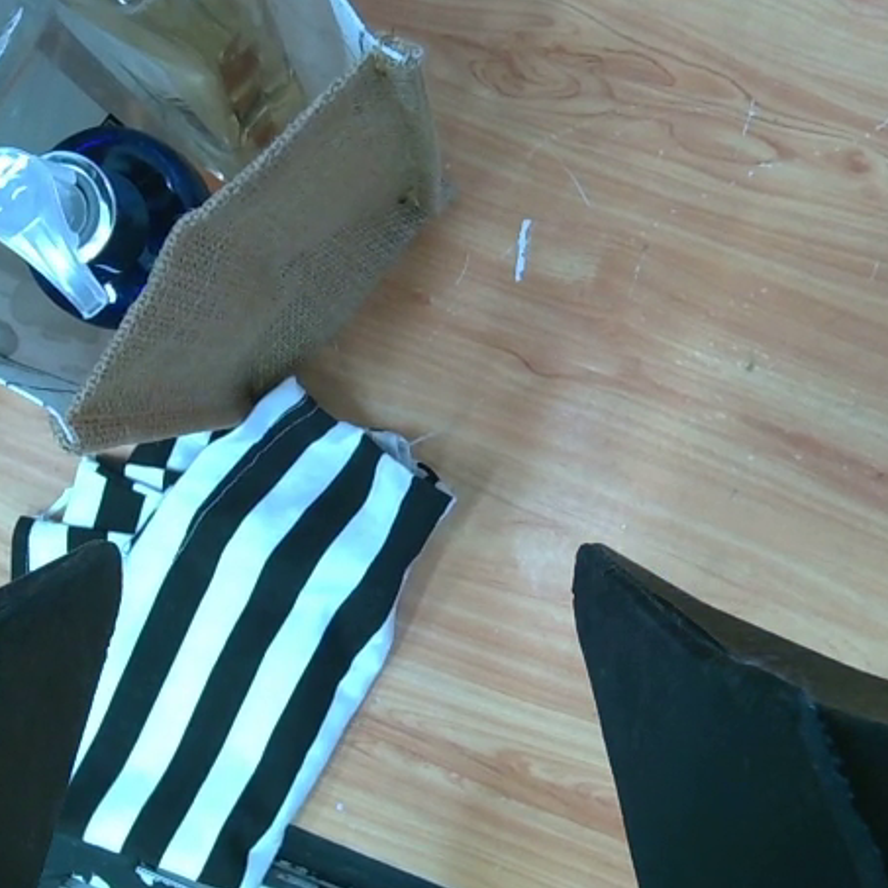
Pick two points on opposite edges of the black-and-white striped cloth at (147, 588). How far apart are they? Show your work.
Real size ≈ 18.1 cm
Edges: (20, 520), (358, 702)
Size in the image = sqrt((358 - 20)^2 + (702 - 520)^2) = 384 px
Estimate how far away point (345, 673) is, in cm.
34.5
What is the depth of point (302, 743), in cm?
34.9
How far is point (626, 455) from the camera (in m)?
0.331
